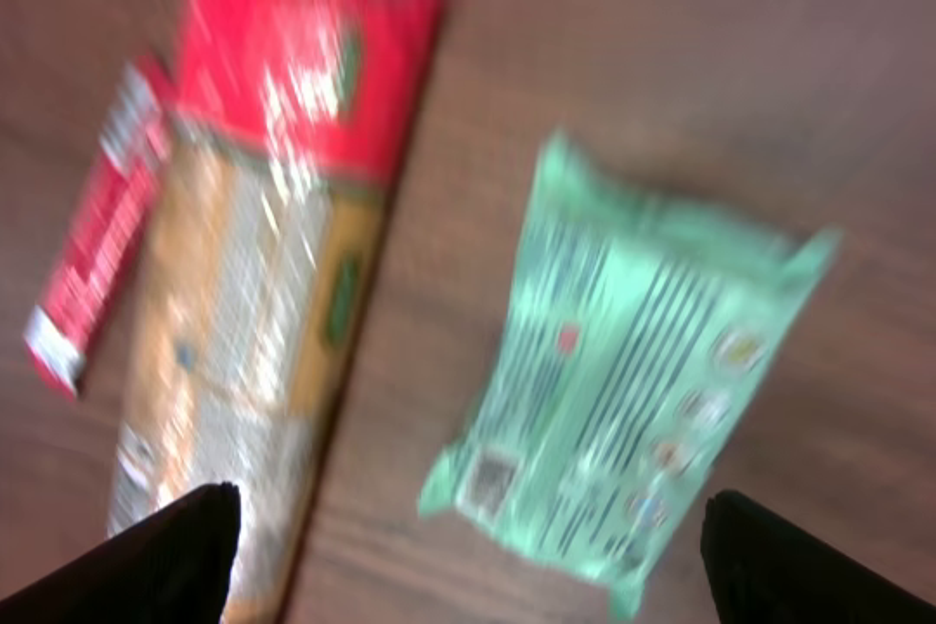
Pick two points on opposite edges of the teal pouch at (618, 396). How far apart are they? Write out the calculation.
Real span ≈ 12.2 cm
Opposite edges: (558, 567), (688, 199)
Span in the image = √((688 - 558)² + (567 - 199)²) = 390 px
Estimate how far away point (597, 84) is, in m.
0.166
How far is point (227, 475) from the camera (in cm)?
19.6
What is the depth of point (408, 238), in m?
0.194
